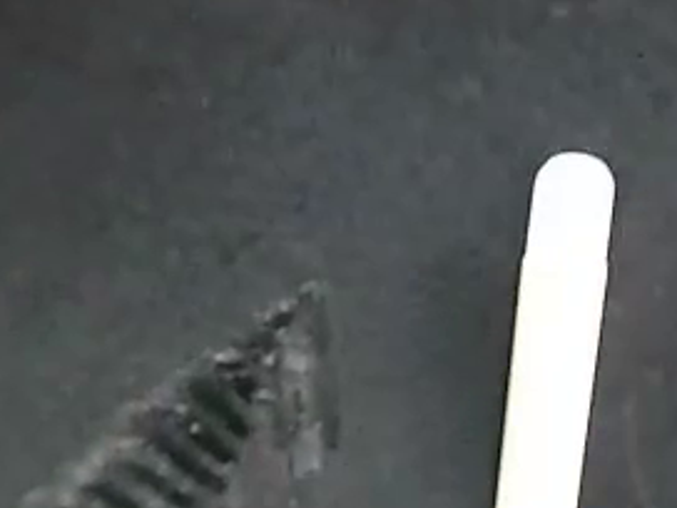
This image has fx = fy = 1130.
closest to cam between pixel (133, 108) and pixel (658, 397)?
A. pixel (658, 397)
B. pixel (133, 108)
B
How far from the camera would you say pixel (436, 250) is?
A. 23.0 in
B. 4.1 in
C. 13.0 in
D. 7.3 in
D
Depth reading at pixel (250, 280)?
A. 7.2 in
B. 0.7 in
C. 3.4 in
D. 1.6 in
A
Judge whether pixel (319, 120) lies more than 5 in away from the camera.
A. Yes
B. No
A
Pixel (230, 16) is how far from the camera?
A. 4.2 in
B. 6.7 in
B
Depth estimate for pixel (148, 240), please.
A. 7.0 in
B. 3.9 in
A
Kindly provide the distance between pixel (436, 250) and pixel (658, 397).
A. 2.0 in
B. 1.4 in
A
